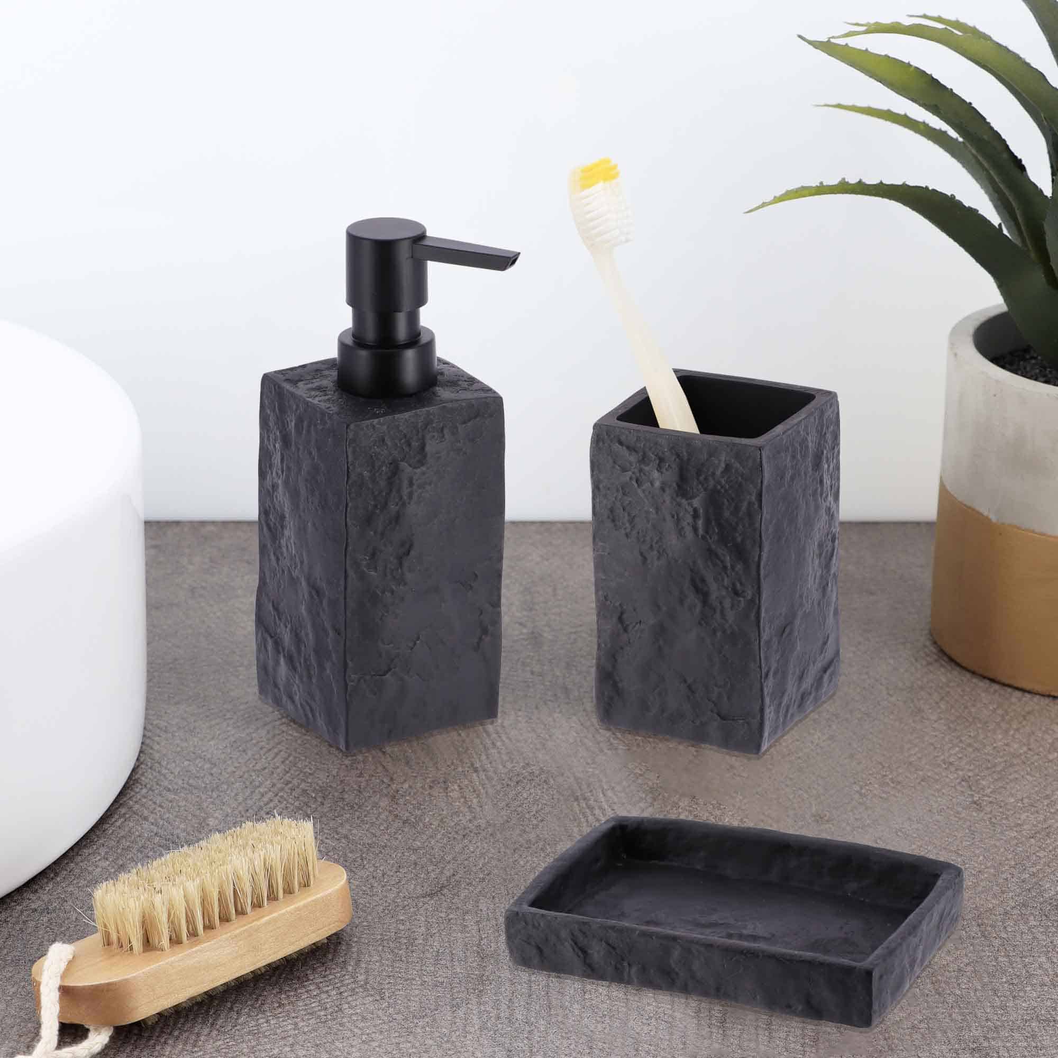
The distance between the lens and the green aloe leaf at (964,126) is 0.79 m.
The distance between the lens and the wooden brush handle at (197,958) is 0.65 m.
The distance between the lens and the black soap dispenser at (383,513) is 0.75 m.
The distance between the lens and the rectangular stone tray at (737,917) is 0.69 m.
